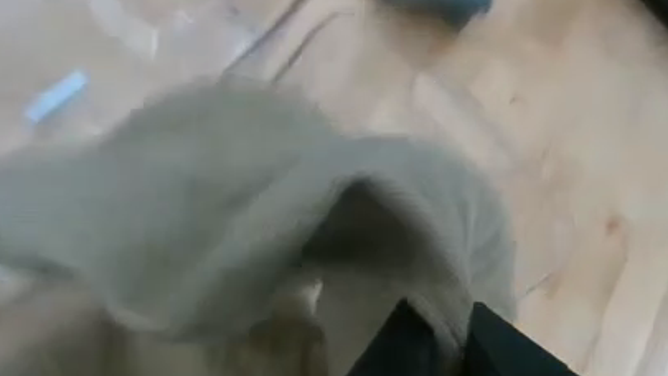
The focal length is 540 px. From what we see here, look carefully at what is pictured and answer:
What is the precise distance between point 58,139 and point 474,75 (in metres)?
0.284

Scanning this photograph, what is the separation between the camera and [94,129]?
315mm

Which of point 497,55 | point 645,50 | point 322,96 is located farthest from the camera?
point 645,50

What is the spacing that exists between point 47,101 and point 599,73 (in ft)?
1.372

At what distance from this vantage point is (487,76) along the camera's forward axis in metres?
0.414

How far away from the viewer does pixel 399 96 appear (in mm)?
384

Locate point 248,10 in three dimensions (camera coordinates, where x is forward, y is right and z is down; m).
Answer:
(0.365, -0.055, -0.115)

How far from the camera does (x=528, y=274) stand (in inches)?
14.86

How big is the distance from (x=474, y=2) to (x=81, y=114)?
10.26 inches

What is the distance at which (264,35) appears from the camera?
0.363 meters

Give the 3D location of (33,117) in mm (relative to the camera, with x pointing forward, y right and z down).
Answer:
(306, -161, -37)

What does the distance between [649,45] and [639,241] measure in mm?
195

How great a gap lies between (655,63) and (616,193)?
150mm

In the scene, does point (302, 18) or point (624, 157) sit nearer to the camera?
point (302, 18)

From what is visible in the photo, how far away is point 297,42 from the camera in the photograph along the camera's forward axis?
1.215 feet

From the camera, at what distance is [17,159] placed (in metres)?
0.298

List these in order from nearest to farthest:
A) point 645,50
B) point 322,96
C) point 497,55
point 322,96, point 497,55, point 645,50

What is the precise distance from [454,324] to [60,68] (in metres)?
0.298

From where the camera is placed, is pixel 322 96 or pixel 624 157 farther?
pixel 624 157

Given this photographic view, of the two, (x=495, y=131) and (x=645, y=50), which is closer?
(x=495, y=131)

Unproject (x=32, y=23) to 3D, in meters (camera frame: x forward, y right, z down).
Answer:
(0.319, -0.167, -0.090)

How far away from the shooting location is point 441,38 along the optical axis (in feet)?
1.343

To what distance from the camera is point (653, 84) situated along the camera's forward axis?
47.4 cm
